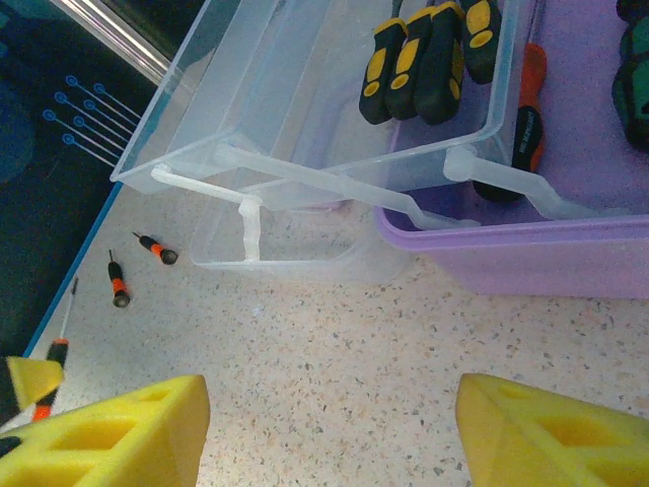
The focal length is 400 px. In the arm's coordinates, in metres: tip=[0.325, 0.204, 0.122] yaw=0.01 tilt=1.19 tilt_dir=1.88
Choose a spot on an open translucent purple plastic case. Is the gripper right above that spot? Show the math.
Open translucent purple plastic case: at (527, 249)
Spot straight below the gripper: (489, 454)
Error right in the image ≈ 0.046 m
Error up in the image ≈ 0.049 m
Image right, in the arm's axes = (cos(yaw), sin(yaw)) = (cos(0.01), sin(0.01)) = (1.000, 0.010)
Image up, in the arm's axes = (-sin(yaw), cos(yaw)) = (-0.010, 1.000)
Move = error right × image right + error up × image up = 0.046 × (1.000, 0.010) + 0.049 × (-0.010, 1.000) = (0.046, 0.049) m
Goal = tip + move = (0.325, 0.204) + (0.046, 0.049) = (0.371, 0.253) m
Distance to move = √(0.046² + 0.049²) = 0.067 m
Lined up (within 0.02 m)? 0.067 ≥ 0.02, so no
